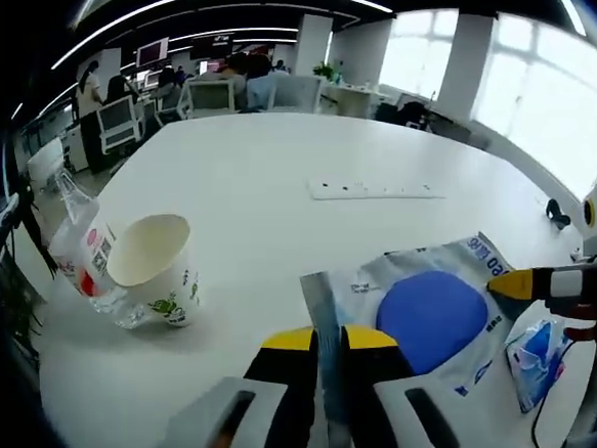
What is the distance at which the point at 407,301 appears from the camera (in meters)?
0.132

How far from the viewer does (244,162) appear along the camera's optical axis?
0.409 meters

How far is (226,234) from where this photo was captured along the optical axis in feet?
0.841

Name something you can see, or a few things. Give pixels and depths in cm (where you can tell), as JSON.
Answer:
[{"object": "clear plastic pouch", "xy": [414, 290]}, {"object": "paper cup", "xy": [156, 262], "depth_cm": 14.6}, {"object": "flat power strip", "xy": [377, 191], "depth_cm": 35.9}, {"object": "small blue-and-clear packet", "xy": [535, 361]}, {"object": "clear plastic bottle", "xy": [82, 244]}]

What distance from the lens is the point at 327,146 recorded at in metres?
0.503

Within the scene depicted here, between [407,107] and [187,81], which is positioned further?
[407,107]

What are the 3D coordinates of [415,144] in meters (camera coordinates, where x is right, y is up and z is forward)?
(0.403, 0.288, 0.651)

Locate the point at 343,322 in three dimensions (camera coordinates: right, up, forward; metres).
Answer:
(0.027, -0.060, 0.120)

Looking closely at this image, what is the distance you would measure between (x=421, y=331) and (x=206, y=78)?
202.4 centimetres

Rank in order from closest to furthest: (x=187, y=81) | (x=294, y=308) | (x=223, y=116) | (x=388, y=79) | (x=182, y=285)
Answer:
(x=182, y=285) < (x=294, y=308) < (x=223, y=116) < (x=187, y=81) < (x=388, y=79)

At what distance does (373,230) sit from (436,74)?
353.1 centimetres

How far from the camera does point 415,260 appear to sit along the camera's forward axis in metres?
0.162

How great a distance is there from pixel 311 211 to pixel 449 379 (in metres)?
0.258

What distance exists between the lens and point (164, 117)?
6.332 ft

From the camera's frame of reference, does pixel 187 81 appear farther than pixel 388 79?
No

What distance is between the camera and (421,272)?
0.507 feet

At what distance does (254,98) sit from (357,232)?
5.774ft

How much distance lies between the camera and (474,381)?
0.275 feet
